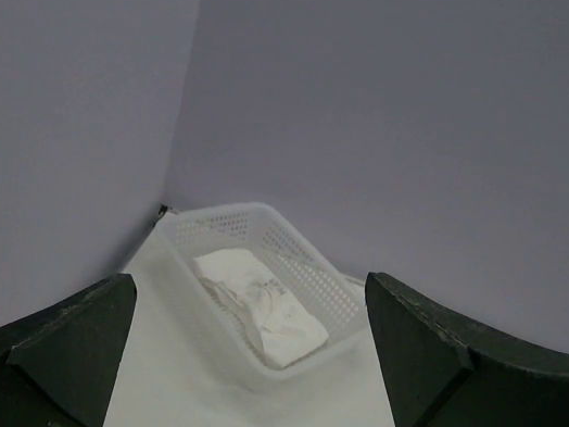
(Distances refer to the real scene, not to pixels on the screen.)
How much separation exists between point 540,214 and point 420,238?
8.45 inches

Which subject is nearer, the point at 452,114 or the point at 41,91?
the point at 41,91

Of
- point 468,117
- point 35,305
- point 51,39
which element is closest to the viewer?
point 51,39

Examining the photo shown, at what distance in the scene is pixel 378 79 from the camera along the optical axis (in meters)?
0.729

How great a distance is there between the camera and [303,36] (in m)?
0.714

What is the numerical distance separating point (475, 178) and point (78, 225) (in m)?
0.670

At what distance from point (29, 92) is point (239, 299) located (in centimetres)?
45.6

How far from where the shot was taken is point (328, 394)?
666 mm

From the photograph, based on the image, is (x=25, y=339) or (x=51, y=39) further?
(x=51, y=39)

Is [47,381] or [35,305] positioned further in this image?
[35,305]

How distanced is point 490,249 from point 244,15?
636 millimetres

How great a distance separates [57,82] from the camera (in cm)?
40.9

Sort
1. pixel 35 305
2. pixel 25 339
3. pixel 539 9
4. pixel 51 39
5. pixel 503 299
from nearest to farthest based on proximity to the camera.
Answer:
1. pixel 25 339
2. pixel 51 39
3. pixel 35 305
4. pixel 539 9
5. pixel 503 299

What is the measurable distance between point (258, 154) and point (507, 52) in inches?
17.61

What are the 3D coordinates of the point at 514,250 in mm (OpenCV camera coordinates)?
(452, 73, 848)

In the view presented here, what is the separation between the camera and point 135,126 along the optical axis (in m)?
0.640

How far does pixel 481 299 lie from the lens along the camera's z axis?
3.030 feet

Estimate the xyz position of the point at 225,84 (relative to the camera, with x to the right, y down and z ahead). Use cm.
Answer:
(-10.8, -23.4, 77.8)

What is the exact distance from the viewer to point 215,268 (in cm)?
76.0

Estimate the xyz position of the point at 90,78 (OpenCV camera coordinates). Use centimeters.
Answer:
(-21.5, -14.9, 46.7)

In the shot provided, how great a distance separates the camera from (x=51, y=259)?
533mm

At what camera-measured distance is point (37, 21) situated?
35.2 centimetres

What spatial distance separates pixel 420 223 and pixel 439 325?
79.9 centimetres
